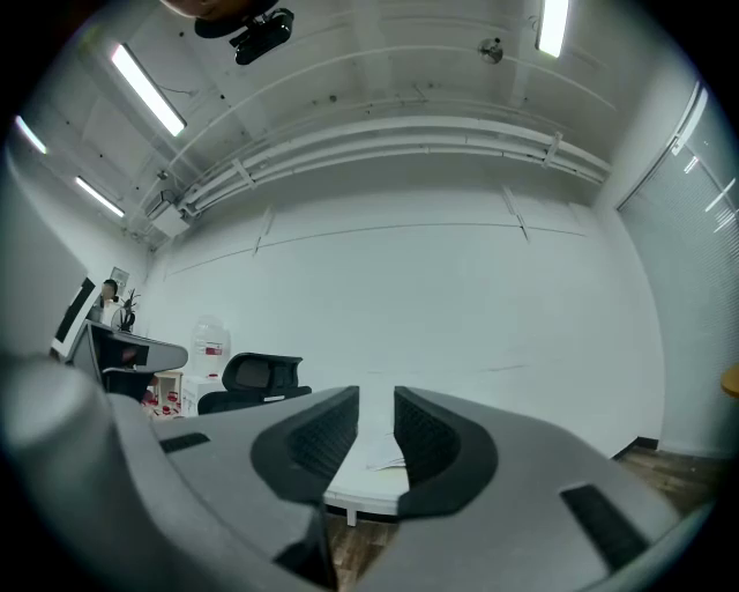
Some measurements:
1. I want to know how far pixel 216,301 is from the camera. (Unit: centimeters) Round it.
The camera is 151 centimeters from pixel 216,301.
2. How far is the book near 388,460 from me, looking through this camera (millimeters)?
That's 811 millimeters.
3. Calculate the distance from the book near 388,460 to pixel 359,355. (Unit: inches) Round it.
roughly 27 inches
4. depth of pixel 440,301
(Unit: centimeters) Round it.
110 centimeters.
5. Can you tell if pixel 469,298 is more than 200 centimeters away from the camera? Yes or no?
no
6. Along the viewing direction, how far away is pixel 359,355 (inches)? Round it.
Roughly 42 inches.
